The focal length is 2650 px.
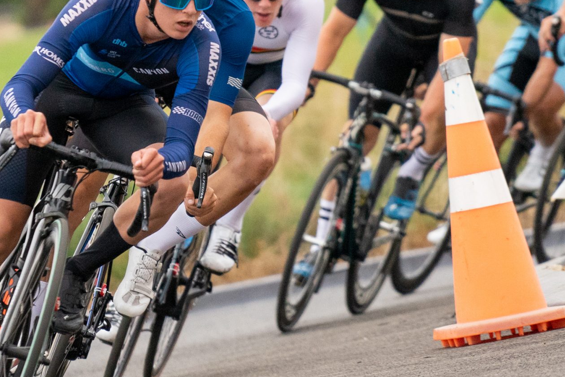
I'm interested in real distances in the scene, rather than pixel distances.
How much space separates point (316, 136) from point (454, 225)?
18668 millimetres

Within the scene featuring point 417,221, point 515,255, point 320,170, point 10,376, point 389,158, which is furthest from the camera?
point 320,170

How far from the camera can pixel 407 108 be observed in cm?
1771

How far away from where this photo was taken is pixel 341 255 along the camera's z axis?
1710cm

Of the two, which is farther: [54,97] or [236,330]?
[236,330]

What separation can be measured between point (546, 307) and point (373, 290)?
243 inches

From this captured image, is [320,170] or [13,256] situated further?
[320,170]

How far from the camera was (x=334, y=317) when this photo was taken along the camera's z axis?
18.1 m

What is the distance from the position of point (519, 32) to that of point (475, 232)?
26.0ft

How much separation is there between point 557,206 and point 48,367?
831 centimetres

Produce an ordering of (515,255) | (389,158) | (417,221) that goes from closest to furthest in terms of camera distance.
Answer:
1. (515,255)
2. (389,158)
3. (417,221)

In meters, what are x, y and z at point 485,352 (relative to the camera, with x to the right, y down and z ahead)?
(0.87, 0.70, 11.43)

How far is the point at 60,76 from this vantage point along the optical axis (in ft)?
39.2

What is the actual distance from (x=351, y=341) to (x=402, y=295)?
471 cm

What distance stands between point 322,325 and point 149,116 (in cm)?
521

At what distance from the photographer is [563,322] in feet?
39.5

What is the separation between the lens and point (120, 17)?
11.2 m

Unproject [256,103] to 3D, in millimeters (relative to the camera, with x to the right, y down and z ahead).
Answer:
(-135, -443, 13886)

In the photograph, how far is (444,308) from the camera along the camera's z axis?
1607 centimetres

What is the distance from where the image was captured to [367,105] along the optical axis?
1731 centimetres

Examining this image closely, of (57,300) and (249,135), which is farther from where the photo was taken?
(249,135)

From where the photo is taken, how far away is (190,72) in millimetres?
11430

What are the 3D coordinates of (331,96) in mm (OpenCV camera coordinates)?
(613, -1161, 33423)
